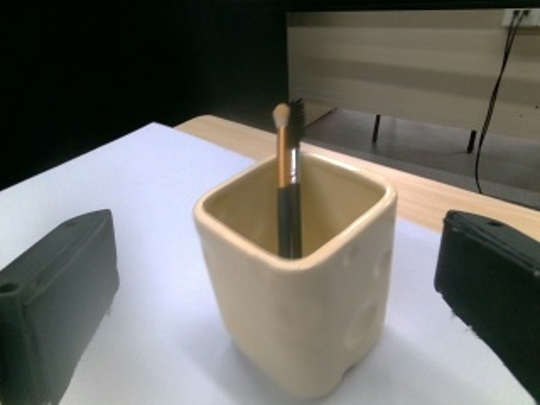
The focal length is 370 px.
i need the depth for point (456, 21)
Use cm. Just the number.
118
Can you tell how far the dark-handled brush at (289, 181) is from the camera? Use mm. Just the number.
213
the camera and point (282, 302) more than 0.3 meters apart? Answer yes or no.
no
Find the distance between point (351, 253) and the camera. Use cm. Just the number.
16
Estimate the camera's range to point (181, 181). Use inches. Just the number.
17
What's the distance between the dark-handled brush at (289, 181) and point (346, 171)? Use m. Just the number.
0.03
